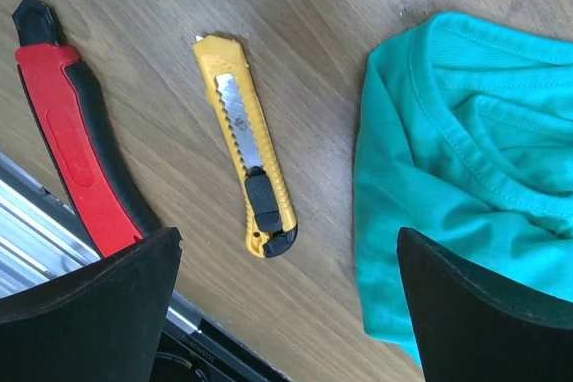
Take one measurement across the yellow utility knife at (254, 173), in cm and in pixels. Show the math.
True size ~ 12.7 cm
Opposite edges: (218, 36), (277, 255)
Apparent size = sqrt((277 - 218)**2 + (255 - 36)**2) = 227 px
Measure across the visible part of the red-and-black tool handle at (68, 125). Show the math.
True size ~ 3.3 cm
Opposite edges: (43, 137), (105, 110)
Apparent size = sqrt((105 - 43)**2 + (137 - 110)**2) = 68 px
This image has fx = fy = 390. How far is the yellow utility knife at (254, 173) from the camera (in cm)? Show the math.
Distance from the camera = focal length * true size / apparent size = 390 * 12.7 / 227 = 21.8 cm
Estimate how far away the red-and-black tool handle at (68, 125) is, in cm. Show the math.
Distance from the camera = focal length * true size / apparent size = 390 * 3.3 / 68 = 18.9 cm
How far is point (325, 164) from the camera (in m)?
0.22
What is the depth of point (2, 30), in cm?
19.2
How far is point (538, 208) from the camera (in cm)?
17.4
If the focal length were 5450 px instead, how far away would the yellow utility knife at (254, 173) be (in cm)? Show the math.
Distance from the camera = focal length * true size / apparent size = 5450 * 12.7 / 227 = 304.9 cm
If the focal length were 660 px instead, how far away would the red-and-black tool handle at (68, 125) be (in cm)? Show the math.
Distance from the camera = focal length * true size / apparent size = 660 * 3.3 / 68 = 32.0 cm
